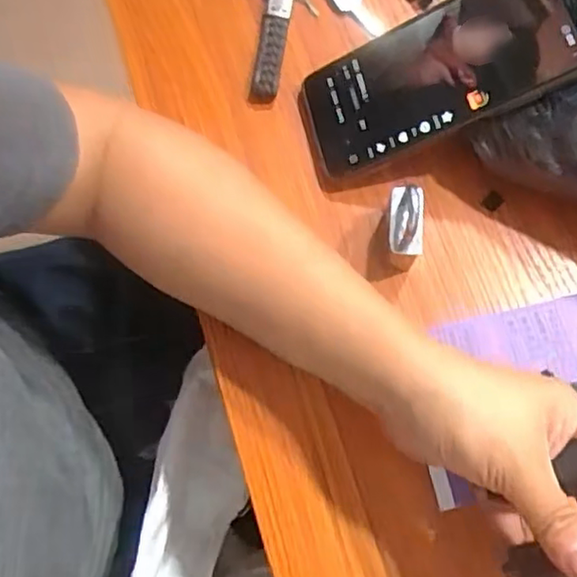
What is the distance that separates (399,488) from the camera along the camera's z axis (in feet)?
1.150

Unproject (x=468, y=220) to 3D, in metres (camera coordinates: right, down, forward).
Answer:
(0.110, -0.042, 0.384)

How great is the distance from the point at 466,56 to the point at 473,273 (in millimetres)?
126

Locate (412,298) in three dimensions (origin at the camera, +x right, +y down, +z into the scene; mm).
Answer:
(74, 5, 379)

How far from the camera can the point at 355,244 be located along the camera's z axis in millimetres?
381

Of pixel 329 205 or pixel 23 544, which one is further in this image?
pixel 329 205

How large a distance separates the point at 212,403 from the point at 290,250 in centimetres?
19.5

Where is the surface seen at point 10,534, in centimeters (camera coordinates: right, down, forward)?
(-12.3, 10.8, 29.7)

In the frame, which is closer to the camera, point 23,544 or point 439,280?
point 23,544

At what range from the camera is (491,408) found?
0.274m

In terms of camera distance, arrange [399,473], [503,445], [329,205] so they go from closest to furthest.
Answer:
[503,445] < [399,473] < [329,205]

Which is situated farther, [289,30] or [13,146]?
[289,30]

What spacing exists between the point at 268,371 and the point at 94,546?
0.177 m

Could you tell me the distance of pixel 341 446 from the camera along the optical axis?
1.164ft

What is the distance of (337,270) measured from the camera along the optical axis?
30.9cm

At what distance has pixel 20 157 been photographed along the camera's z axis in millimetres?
282

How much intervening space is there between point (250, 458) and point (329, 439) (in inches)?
1.75

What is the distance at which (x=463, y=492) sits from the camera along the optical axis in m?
0.344

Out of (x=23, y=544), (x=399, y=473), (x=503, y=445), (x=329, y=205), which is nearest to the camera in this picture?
(x=503, y=445)

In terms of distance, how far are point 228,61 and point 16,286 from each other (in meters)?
0.243

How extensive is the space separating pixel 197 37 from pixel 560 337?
30.2 centimetres

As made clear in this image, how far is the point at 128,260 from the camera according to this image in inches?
13.79

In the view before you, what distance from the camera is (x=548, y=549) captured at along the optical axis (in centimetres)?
25.9
